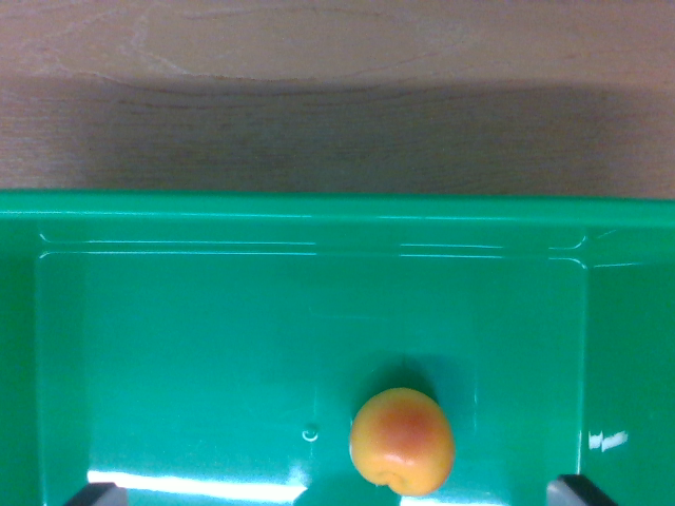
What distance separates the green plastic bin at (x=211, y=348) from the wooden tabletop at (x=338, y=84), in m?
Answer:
Close to 0.185 m.
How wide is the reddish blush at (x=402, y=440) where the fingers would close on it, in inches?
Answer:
Maybe 1.2 in.
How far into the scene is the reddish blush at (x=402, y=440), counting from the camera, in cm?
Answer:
It's 36.2 cm away.
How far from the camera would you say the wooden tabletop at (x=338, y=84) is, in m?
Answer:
About 0.403 m.
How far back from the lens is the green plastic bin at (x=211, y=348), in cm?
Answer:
Around 41.3 cm.
